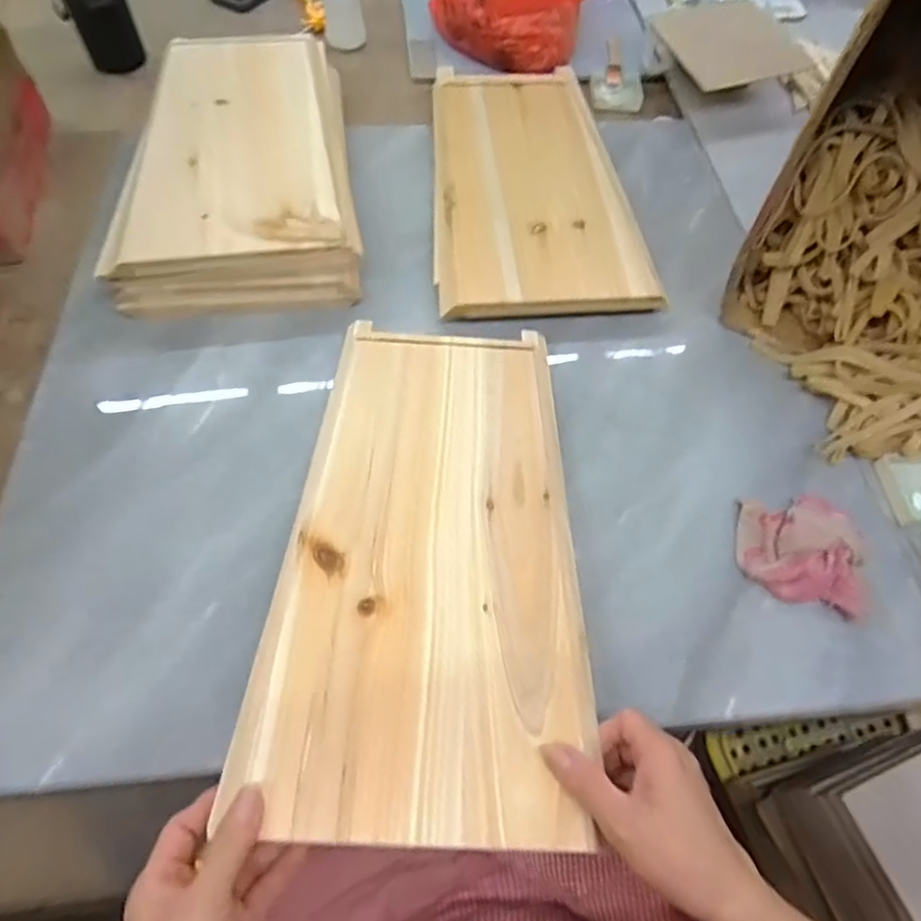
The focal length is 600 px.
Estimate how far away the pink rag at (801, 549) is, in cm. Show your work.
Edge pixels: (735, 557), (862, 557)
Physical span ≈ 11.1 cm
Span in the image = 862 - 735 = 127 px
Distance = focal length * physical span / span in the image = 600 * 11.1 / 127 = 52.4 cm
